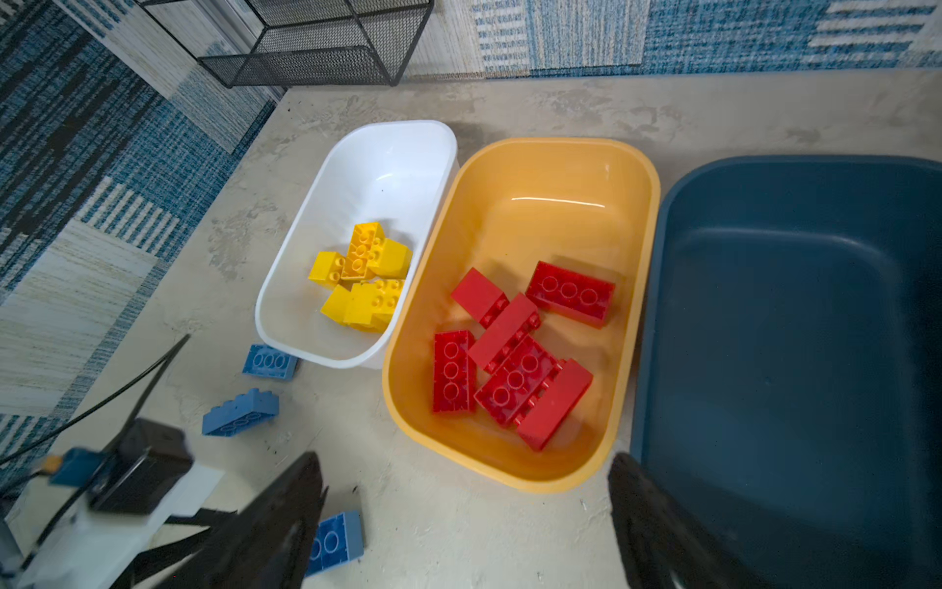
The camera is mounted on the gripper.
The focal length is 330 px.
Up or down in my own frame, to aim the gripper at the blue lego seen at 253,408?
down
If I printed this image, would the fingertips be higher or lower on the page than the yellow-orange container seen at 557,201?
lower
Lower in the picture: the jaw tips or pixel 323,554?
pixel 323,554
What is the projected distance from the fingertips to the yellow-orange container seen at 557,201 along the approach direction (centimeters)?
26.5 centimeters
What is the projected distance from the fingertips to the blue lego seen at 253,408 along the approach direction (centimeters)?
17.6 centimeters
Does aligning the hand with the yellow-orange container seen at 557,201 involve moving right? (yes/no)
yes
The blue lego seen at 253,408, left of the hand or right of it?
left
